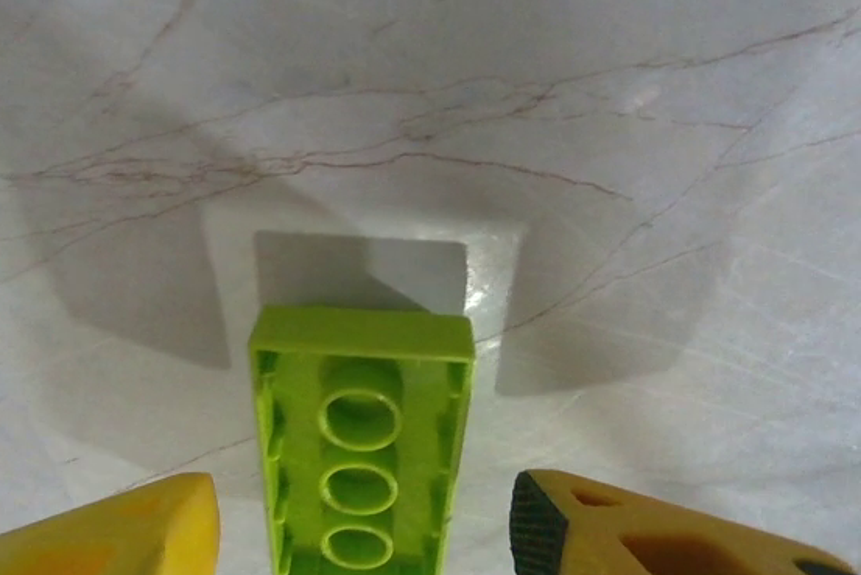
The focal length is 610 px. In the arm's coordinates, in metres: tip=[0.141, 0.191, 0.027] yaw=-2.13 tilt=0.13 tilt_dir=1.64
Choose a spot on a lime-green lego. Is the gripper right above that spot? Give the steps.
Lime-green lego: at (360, 388)
Going straight down, the gripper lands at: (369, 468)
Gap right in the image ≈ -0.001 m
Gap up in the image ≈ 0.017 m
Image right, in the arm's axes = (cos(yaw), sin(yaw)) = (cos(-2.13), sin(-2.13)) = (-0.531, -0.848)
Image up, in the arm's axes = (-sin(yaw), cos(yaw)) = (0.848, -0.531)
Move = gap right × image right + gap up × image up = -0.001 × (-0.531, -0.848) + 0.017 × (0.848, -0.531) = (0.015, -0.008) m
Target = tip + move = (0.141, 0.191) + (0.015, -0.008) = (0.156, 0.183) m
Length of the move = √(0.015² + (-0.008)²) = 0.017 m
Lined up (within 0.02 m)? 0.017 < 0.02, so yes
